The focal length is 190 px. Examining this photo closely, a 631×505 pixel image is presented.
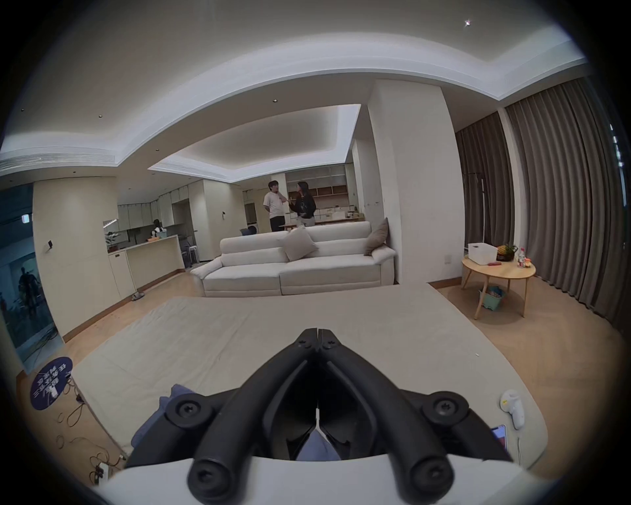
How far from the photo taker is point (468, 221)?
2751mm

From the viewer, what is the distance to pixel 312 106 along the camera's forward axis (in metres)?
1.91

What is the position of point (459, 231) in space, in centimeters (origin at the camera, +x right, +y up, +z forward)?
(156.1, 22.8, 162.5)

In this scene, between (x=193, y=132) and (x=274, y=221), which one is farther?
(x=274, y=221)

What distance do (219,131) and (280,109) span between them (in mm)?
950

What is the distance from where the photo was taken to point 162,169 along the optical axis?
2723 millimetres

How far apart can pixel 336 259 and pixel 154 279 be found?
4.01 meters

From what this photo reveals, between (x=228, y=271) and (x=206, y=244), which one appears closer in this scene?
(x=228, y=271)

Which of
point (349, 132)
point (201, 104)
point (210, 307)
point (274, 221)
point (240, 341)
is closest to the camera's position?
point (240, 341)

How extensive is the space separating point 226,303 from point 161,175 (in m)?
3.91

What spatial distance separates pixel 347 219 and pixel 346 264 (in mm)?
1993

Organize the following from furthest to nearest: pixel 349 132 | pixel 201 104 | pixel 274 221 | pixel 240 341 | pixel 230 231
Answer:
pixel 230 231
pixel 274 221
pixel 349 132
pixel 201 104
pixel 240 341

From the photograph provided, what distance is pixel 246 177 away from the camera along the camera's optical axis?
560.5 centimetres

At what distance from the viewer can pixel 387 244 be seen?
219.5 cm

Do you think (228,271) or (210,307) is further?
(228,271)

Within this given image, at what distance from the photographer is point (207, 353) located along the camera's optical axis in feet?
2.08

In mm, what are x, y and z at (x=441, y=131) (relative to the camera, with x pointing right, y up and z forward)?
(1319, 1270, 1385)

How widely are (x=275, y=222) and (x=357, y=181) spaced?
81.36 inches

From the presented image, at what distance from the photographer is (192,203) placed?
453.2cm

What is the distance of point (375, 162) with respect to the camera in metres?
3.36

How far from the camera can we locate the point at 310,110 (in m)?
2.48

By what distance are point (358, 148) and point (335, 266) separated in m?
2.68

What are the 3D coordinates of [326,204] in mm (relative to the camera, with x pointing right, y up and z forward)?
(362, 1539, 5857)
